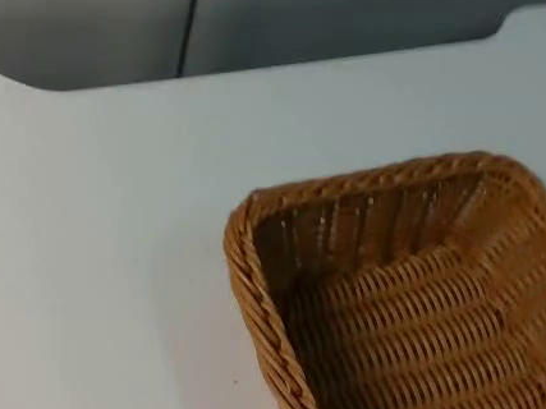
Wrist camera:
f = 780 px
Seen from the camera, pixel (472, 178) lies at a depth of 440 mm.
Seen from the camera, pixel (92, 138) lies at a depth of 478 mm.
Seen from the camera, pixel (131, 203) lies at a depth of 452 mm.
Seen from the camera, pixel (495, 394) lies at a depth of 413 mm.
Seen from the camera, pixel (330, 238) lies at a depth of 424 mm.
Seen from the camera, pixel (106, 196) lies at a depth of 452 mm.
